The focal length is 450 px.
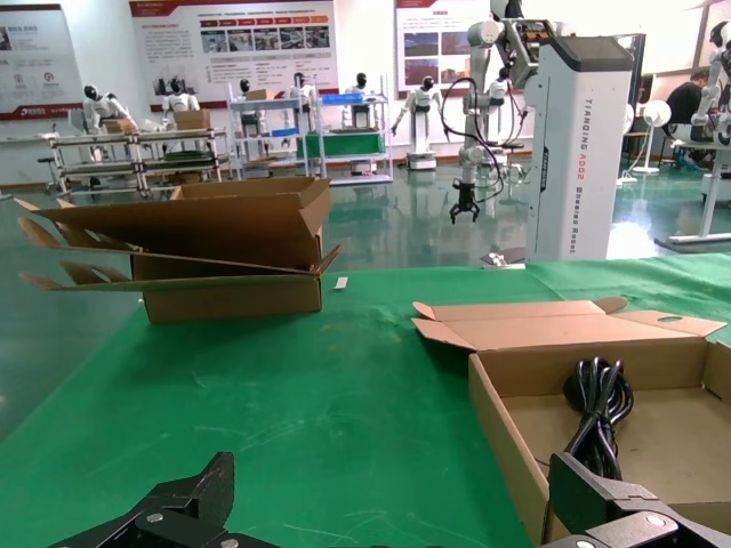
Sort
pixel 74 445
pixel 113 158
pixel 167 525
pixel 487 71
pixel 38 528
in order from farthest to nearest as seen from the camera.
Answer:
pixel 113 158, pixel 487 71, pixel 74 445, pixel 38 528, pixel 167 525

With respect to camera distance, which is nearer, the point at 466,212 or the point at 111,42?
the point at 466,212

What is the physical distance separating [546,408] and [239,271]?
40.8 cm

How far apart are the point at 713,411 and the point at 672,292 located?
0.310 meters

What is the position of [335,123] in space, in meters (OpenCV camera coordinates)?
(-0.336, -1.829, 5.535)

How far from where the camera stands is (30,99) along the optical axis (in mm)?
5432

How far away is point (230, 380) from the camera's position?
50.2 cm

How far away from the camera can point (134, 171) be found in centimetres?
485.8

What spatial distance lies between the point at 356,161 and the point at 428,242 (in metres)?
2.538

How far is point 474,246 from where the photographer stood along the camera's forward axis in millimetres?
3371

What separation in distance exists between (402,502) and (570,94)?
5.672 feet

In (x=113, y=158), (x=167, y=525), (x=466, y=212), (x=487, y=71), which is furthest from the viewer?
(x=113, y=158)

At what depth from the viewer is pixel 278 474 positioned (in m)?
0.372

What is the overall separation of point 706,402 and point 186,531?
1.624 feet

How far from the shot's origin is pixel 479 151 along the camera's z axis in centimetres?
366.0

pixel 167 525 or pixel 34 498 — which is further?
pixel 34 498

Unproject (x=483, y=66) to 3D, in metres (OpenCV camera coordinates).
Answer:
(0.723, -1.223, 2.657)

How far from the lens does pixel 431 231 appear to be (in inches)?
147.20

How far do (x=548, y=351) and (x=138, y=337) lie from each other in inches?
20.33

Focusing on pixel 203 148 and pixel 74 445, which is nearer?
pixel 74 445

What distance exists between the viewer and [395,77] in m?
5.914

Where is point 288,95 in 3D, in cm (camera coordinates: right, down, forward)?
(-89.7, -214.0, 541.6)

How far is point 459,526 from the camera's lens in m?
0.316
